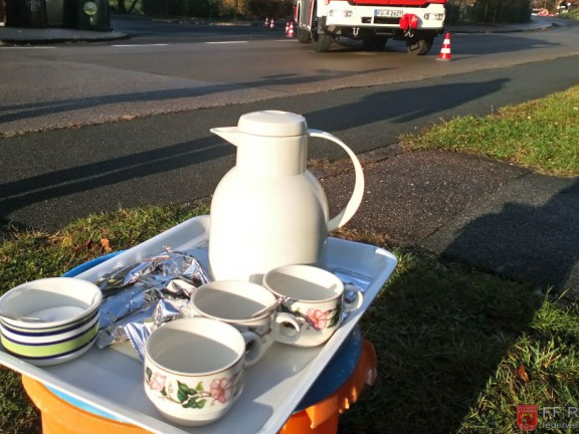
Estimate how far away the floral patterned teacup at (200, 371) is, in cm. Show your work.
Edges: (194, 317), (194, 425)
Actual size ≈ 18.3 cm
Size in pixels = 425 - 317 = 108 px
Focal length ≈ 570 px
Distance = focal length × actual size / size in pixels = 570 × 18.3 / 108 = 96.6 cm
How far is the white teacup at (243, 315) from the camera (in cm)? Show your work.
Edges: (198, 287), (265, 352)
Actual size ≈ 19.2 cm
Size in pixels = √((265 - 198)² + (352 - 287)²) = 93 px
Distance = focal length × actual size / size in pixels = 570 × 19.2 / 93 = 117.7 cm
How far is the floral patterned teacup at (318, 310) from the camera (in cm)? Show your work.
Edges: (270, 292), (362, 292)
Actual size ≈ 19.6 cm
Size in pixels = 362 - 270 = 92 px
Distance = focal length × actual size / size in pixels = 570 × 19.6 / 92 = 121.4 cm
